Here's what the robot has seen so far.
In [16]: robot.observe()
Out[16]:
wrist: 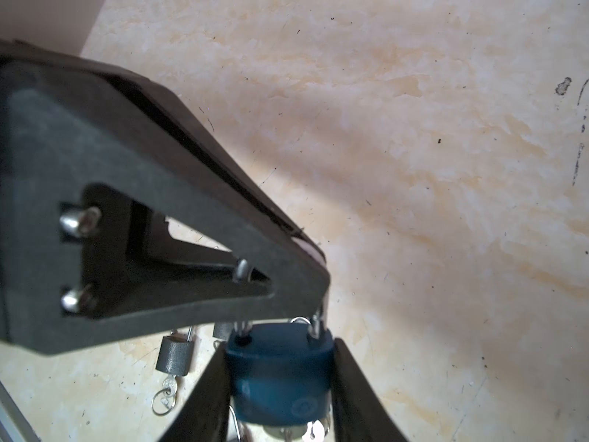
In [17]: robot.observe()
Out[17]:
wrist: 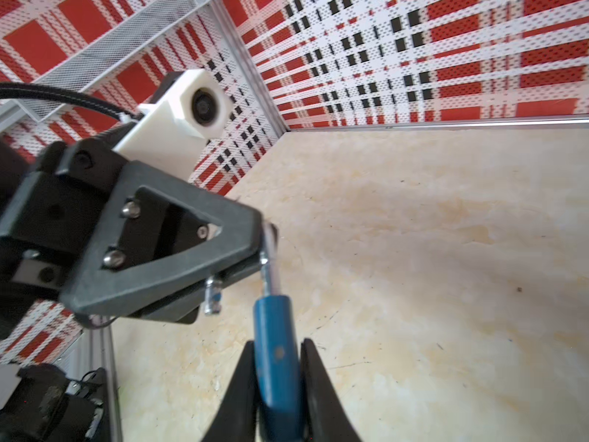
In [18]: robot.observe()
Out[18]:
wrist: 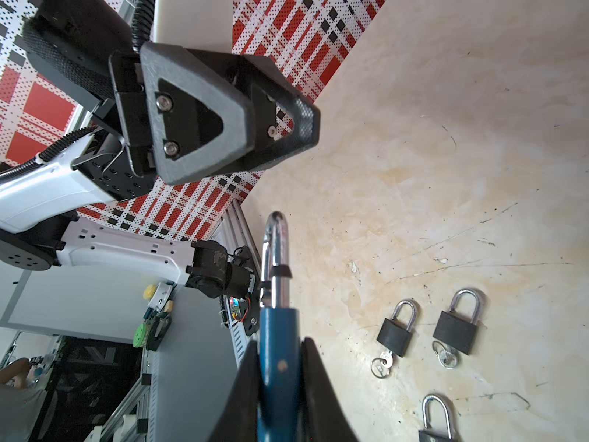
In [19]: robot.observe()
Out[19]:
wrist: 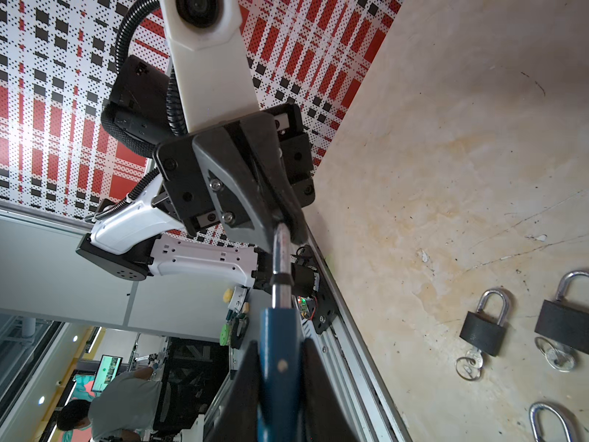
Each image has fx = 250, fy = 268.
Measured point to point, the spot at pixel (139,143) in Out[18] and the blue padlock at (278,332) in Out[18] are 12.6 cm apart.
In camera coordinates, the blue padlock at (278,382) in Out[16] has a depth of 7.8 cm.
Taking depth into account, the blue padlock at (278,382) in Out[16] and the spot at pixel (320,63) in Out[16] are 33.9 cm apart.
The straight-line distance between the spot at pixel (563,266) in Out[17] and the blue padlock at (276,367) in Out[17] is 33.4 cm.
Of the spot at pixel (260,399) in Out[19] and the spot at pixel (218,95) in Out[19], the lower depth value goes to the spot at pixel (260,399) in Out[19].
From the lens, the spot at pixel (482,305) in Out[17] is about 27.4 cm away.
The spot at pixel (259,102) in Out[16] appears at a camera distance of 31.5 cm.
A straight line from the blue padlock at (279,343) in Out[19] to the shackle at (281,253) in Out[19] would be 2.8 cm long.
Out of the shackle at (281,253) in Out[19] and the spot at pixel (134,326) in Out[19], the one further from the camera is the spot at pixel (134,326) in Out[19].
